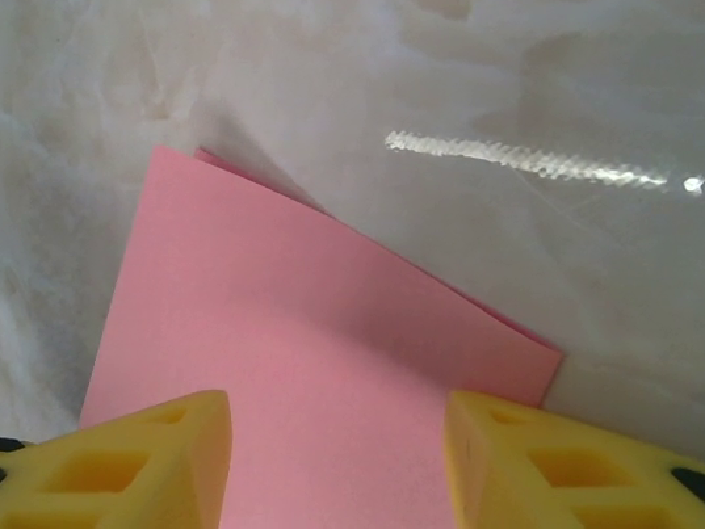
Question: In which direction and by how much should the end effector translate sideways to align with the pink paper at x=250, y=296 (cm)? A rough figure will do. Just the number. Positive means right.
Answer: -2

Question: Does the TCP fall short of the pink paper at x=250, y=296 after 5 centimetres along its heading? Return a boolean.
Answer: false

